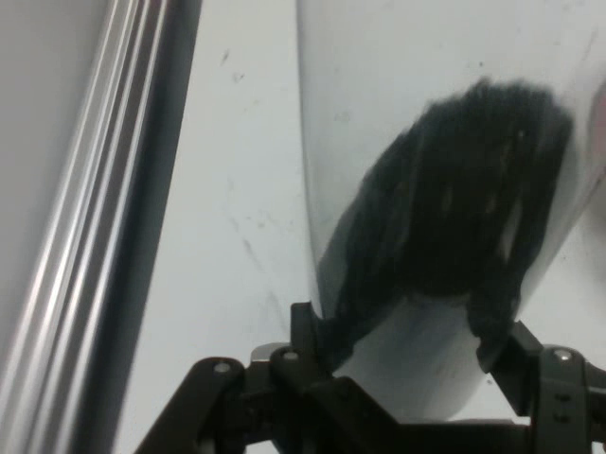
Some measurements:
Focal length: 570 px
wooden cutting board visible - No.
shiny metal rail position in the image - <85, 237>
